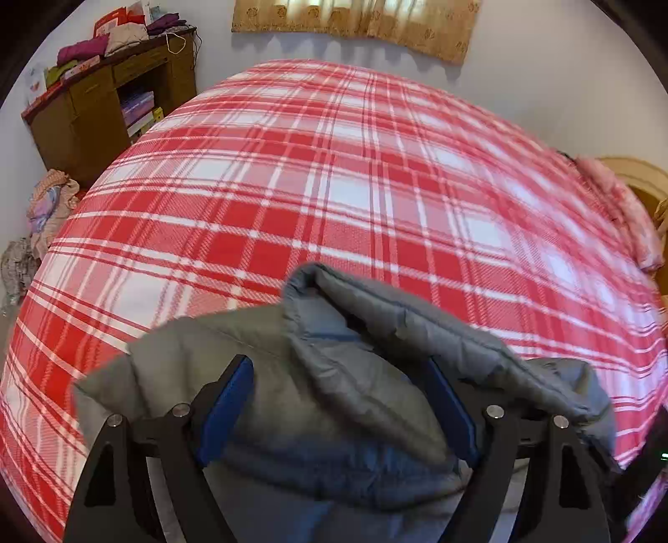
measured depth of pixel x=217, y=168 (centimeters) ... 26
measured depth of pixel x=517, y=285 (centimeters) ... 24
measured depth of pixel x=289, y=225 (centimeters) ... 23
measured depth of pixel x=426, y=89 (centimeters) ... 64
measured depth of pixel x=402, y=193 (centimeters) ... 29
